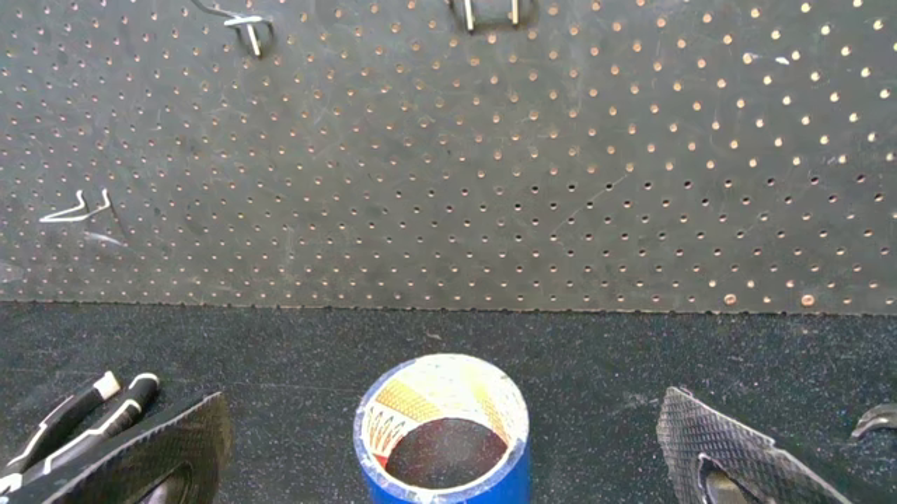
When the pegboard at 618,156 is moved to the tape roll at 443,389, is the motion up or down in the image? Down.
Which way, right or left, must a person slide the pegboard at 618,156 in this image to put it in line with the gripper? Left.
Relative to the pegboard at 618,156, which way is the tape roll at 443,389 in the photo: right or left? Left.
